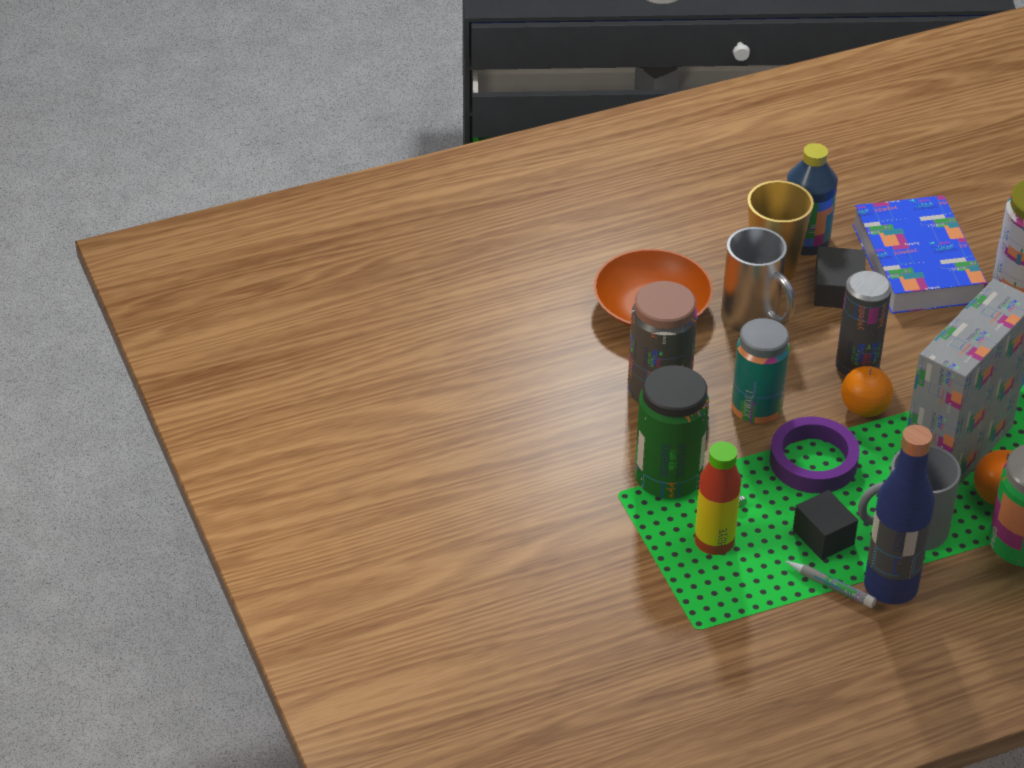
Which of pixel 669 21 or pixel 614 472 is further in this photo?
pixel 669 21

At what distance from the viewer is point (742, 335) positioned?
9.155 feet

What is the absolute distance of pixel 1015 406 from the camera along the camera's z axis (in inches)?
111.38

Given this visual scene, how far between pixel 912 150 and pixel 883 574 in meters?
0.809

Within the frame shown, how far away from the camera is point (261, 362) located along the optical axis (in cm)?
292.7

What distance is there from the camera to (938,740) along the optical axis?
2.522 m

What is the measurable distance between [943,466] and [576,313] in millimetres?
525

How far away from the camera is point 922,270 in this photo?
3010mm

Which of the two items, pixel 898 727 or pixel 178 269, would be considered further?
pixel 178 269

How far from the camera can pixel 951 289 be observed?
117.87 inches

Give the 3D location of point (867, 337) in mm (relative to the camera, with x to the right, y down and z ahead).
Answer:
(418, -55, 2861)

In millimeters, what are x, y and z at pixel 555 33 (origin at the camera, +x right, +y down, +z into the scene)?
(71, -571, 3967)

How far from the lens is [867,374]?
283.9 centimetres

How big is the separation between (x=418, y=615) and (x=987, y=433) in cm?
69.0

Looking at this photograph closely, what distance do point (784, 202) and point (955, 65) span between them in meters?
0.496

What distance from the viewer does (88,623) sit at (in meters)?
3.650

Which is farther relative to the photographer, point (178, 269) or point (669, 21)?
point (669, 21)
